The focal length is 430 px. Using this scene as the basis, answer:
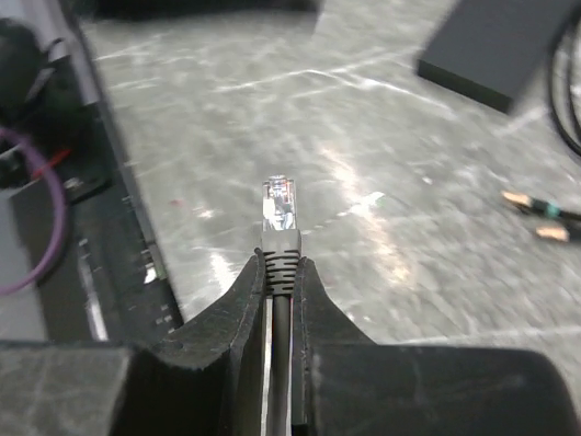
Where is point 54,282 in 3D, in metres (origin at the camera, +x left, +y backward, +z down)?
(0.235, -0.430, 0.064)

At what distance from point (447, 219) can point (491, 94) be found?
4.90 inches

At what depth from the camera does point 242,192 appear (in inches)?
16.84

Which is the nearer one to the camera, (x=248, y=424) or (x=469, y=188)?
(x=248, y=424)

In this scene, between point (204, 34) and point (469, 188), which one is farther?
point (204, 34)

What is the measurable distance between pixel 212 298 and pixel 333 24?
322 millimetres

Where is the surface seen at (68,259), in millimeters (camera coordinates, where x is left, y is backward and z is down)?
(224, -437, 41)

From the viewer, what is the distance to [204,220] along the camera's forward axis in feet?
1.396

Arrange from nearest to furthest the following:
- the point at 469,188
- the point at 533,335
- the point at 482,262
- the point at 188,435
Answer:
the point at 188,435 < the point at 533,335 < the point at 482,262 < the point at 469,188

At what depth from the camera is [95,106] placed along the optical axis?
0.503 meters

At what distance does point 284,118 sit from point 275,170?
59mm

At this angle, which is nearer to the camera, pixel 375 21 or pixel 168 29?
pixel 375 21

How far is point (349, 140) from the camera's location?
0.422 m

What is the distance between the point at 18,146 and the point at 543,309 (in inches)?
21.89

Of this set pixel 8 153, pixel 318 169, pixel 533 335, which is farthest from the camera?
pixel 8 153

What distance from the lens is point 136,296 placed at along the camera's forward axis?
410 mm

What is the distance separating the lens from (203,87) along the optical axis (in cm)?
48.3

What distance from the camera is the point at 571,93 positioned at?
39.0 cm

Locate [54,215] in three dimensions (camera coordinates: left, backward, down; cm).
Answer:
(24.9, -45.6, -0.3)

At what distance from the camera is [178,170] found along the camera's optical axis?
17.79 inches

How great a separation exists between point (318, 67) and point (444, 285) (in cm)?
26.0

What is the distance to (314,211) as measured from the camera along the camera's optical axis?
1.329 ft

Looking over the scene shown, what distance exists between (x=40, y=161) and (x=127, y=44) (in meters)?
0.179
